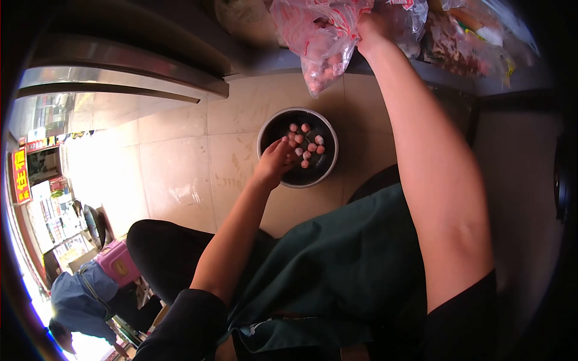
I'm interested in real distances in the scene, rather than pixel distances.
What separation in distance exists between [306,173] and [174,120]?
59.4 centimetres

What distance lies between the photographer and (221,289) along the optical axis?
0.28 metres

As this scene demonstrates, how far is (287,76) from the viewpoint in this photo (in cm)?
52.7

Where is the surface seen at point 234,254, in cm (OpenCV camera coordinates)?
(-9.7, 14.5, 31.6)

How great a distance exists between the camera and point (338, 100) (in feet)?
1.71

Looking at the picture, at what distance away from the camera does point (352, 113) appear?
0.52 m

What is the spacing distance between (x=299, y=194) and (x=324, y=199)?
8.5cm

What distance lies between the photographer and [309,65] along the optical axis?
0.29 meters

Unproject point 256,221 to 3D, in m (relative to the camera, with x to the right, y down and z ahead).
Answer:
(-0.061, 0.088, 0.361)

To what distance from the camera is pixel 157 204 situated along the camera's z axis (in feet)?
2.62

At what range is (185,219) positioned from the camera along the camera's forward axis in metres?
0.77

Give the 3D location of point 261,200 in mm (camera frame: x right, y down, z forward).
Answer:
(-50, 48, 374)

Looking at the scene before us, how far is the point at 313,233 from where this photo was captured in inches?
12.87

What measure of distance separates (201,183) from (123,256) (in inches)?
26.34

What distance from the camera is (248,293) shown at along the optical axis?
1.005 ft

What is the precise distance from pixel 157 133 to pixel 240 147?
0.46 metres
